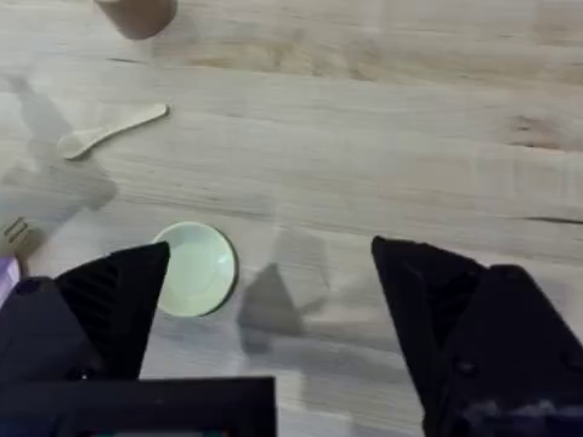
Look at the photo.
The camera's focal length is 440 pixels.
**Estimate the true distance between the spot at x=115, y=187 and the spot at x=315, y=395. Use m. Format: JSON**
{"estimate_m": 0.25}

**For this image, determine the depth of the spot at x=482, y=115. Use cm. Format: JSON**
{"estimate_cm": 38}

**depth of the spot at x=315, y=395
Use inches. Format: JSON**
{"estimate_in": 14}

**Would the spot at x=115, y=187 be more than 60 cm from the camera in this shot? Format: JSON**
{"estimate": false}

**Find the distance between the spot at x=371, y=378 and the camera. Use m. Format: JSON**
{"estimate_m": 0.35}

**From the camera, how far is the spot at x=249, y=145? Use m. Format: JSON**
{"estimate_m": 0.39}

